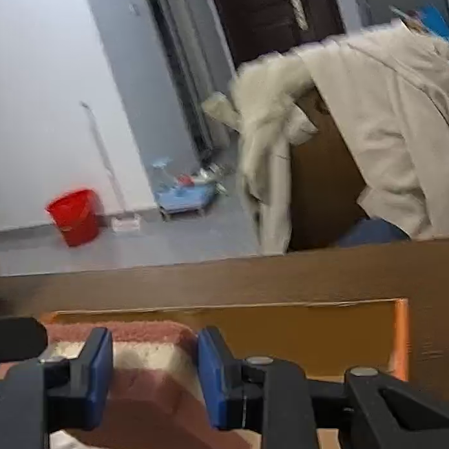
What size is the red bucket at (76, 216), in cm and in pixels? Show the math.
Actual size ≈ 36.1 cm
Edges: (66, 193), (93, 240)
Size in the image = sqrt((93 - 66)^2 + (240 - 193)^2) = 54 px
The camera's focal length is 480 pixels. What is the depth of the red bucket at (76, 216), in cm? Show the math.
Depth = focal length * actual size / size in the image = 480 * 36.1 / 54 = 320.9 cm
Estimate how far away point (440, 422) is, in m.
0.069
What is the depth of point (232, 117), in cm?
112.2
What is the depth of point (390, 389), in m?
0.081
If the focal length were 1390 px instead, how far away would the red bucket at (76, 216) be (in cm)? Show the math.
Depth = focal length * actual size / size in the image = 1390 * 36.1 / 54 = 929.2 cm
